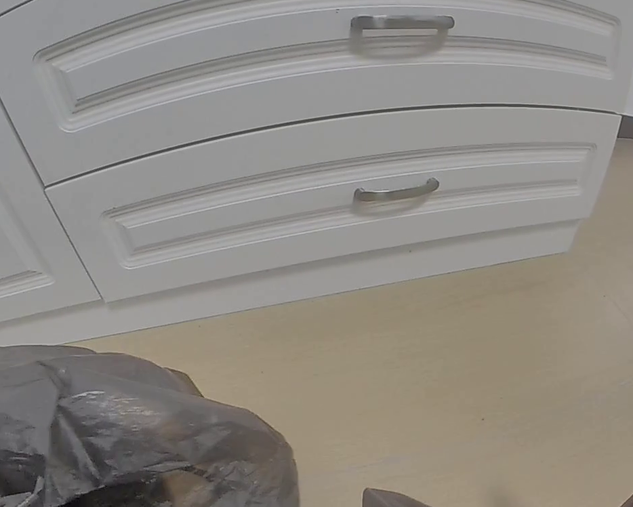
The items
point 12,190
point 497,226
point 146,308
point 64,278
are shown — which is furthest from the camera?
point 497,226

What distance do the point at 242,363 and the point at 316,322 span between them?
120 mm

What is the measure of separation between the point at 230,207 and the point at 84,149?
0.562 ft

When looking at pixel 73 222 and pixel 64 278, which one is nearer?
pixel 73 222

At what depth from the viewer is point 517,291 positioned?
55.6cm

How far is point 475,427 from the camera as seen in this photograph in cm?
38.1

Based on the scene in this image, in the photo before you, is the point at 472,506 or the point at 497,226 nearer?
the point at 472,506

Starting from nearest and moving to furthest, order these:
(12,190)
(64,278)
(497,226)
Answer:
1. (12,190)
2. (64,278)
3. (497,226)

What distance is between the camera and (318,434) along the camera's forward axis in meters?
0.369

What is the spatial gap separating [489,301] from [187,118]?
1.575 ft

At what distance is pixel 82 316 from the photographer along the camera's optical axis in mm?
430

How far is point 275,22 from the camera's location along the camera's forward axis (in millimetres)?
306

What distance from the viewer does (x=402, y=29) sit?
33.9 centimetres

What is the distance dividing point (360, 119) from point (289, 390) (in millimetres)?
318

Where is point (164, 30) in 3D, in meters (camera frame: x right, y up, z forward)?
(-0.119, 0.208, 0.277)

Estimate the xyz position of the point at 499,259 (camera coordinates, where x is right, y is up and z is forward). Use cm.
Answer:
(30.6, -0.2, 59.6)

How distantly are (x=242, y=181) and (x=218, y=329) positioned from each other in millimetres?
222

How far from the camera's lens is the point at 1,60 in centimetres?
22.6

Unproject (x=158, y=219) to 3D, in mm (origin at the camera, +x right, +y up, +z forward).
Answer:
(-176, 43, 377)

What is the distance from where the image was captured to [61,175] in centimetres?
30.9

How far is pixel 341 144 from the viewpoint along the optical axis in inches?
15.54

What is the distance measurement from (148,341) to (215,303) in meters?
0.119
